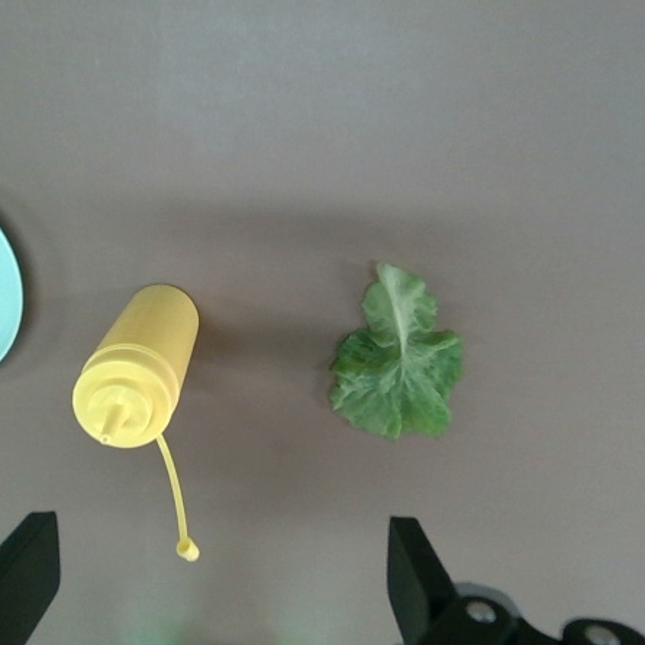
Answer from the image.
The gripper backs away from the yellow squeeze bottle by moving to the right.
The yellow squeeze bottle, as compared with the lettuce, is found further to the left in the image.
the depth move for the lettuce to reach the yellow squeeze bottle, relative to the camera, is closer
